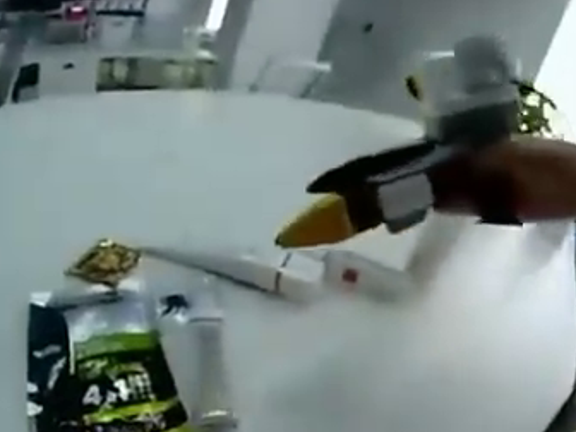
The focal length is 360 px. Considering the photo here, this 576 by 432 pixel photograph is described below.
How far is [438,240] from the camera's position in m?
0.358

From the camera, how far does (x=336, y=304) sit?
34.3 centimetres

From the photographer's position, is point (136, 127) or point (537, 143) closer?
point (537, 143)

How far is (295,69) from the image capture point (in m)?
1.320

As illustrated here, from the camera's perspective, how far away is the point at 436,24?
2.533 metres

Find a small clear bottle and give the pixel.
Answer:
(213,372)

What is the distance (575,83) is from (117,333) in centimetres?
265.2

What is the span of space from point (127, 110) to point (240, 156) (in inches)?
15.20

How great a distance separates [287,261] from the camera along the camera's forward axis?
0.335 meters

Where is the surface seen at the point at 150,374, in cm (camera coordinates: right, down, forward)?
(-10.3, 10.6, 22.8)

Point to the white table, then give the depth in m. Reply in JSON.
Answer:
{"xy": [388, 381], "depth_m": 0.265}

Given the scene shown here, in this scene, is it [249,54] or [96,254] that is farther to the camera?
[249,54]

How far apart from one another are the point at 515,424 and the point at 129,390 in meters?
0.319

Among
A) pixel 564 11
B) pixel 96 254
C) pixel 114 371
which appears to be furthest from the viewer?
pixel 564 11

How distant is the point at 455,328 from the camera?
0.343 metres

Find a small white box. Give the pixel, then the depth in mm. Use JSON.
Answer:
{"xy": [350, 275], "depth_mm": 364}

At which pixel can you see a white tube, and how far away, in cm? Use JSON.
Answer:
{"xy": [218, 271], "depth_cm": 34.5}

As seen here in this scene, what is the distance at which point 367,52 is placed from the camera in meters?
3.078

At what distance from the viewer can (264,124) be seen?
2.872ft

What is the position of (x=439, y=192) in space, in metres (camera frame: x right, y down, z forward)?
(0.098, -0.018, 0.224)

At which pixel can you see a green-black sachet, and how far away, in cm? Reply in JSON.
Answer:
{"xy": [93, 391], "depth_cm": 20.3}

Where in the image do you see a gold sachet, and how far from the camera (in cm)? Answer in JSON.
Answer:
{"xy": [105, 266], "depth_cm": 32.0}

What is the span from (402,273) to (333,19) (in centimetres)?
361.4
